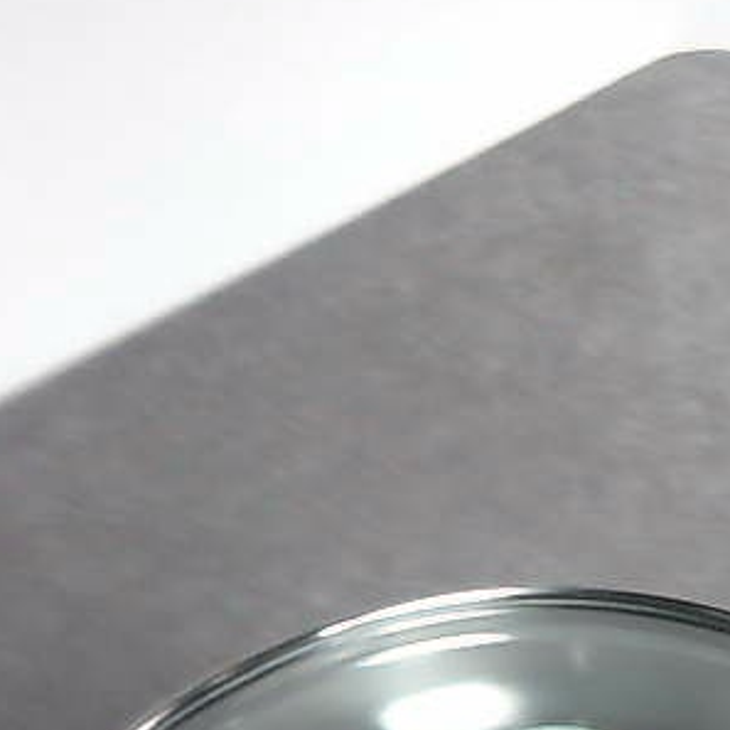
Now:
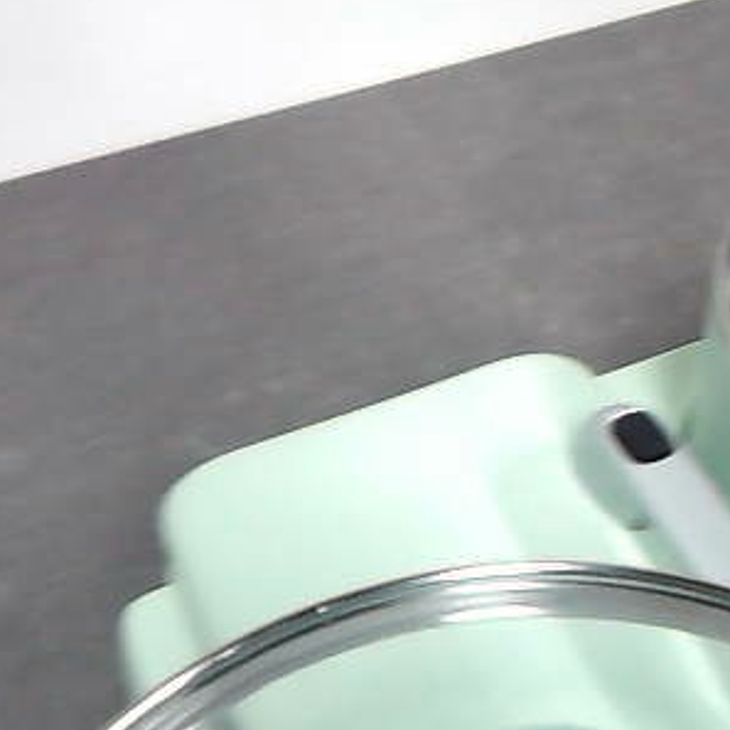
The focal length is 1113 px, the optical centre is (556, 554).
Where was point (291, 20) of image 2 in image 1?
out of view
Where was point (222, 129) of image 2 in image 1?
out of view
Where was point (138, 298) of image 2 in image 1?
out of view
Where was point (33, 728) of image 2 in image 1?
out of view
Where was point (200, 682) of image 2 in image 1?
moved
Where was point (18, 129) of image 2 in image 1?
out of view
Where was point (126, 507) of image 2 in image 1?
out of view
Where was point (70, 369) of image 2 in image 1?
out of view
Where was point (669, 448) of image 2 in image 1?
out of view
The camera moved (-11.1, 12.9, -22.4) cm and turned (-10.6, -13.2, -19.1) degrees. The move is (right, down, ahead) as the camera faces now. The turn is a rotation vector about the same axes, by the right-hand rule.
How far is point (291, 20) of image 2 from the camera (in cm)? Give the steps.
In image 1: out of view, so can't triangulate
Estimated depth ≈ 62.1 cm
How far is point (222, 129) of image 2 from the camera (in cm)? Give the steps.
In image 1: out of view, so can't triangulate
Estimated depth ≈ 64.6 cm
